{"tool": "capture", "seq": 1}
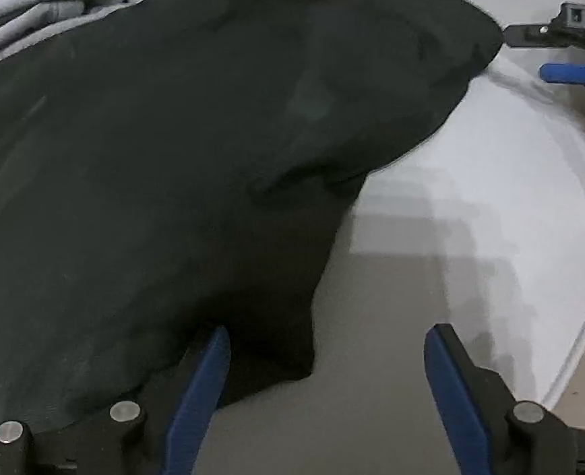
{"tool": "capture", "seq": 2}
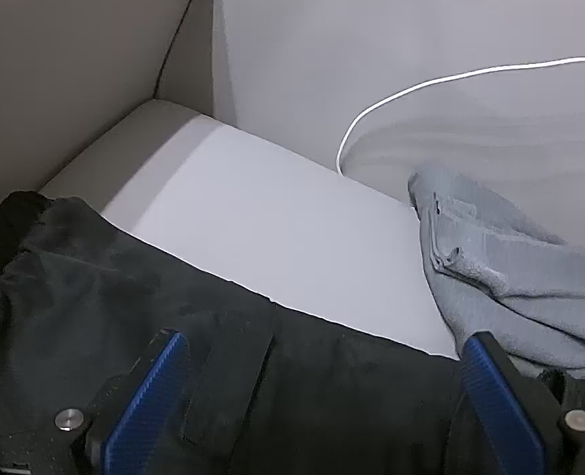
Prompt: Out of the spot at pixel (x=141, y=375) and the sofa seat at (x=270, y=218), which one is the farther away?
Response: The sofa seat at (x=270, y=218)

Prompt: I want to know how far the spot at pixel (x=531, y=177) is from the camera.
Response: 43.0 cm

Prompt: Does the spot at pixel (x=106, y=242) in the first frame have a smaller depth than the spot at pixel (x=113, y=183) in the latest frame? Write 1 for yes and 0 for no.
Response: 1

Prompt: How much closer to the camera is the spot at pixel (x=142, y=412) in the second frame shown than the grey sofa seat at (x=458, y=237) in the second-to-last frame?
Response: 12.7 cm

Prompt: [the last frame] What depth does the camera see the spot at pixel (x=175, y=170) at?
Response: 34.6 cm

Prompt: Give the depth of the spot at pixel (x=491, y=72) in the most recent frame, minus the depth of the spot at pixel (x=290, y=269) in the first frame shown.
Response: 21.3 cm

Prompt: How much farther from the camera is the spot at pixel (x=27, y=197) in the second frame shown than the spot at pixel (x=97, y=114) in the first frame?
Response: 2.8 cm

